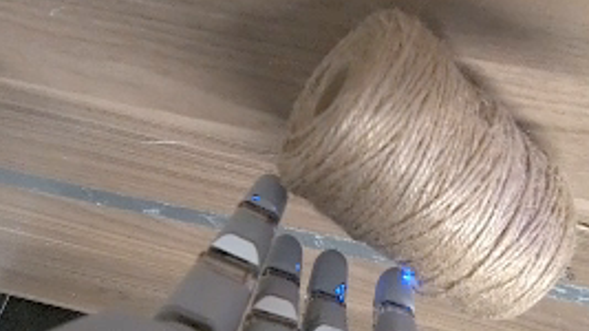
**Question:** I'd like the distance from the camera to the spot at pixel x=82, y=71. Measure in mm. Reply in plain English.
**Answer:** It's about 272 millimeters away.

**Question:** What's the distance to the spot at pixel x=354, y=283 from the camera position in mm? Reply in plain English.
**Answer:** Maybe 345 millimeters.

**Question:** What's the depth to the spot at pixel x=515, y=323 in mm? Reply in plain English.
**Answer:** The depth is 316 millimeters.

